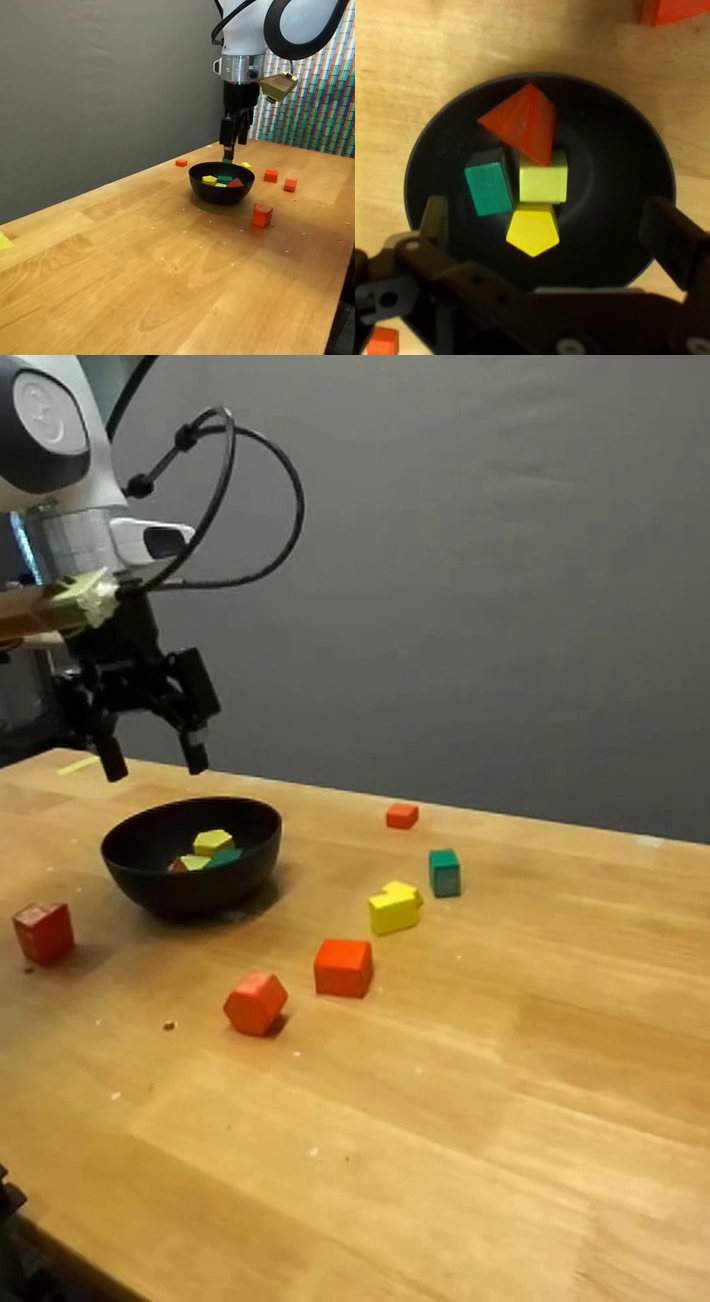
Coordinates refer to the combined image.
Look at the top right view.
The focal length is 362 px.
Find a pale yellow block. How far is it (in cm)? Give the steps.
Location: (543, 182)
Endpoints: (519, 177), (567, 177)
Size in pixels = 567 − 519 = 48 px
True size ≈ 3.3 cm
Depth = focal length × true size ÷ size in pixels = 362 × 3.3 ÷ 48 = 24.9 cm
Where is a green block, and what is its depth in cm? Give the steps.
Location: (488, 187)
Endpoints: (482, 151), (494, 212)
Size in pixels = √((494 − 482)² + (212 − 151)²) = 62 px
True size ≈ 4.7 cm
Depth = focal length × true size ÷ size in pixels = 362 × 4.7 ÷ 62 = 27.4 cm
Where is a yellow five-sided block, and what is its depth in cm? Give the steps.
Location: (534, 230)
Endpoints: (532, 204), (532, 256)
Size in pixels = 256 − 204 = 52 px
True size ≈ 4.0 cm
Depth = focal length × true size ÷ size in pixels = 362 × 4.0 ÷ 52 = 27.8 cm
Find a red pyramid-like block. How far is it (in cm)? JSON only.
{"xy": [523, 124], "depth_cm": 23.1}
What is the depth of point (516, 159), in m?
0.278
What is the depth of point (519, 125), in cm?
23.2
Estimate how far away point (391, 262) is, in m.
0.112
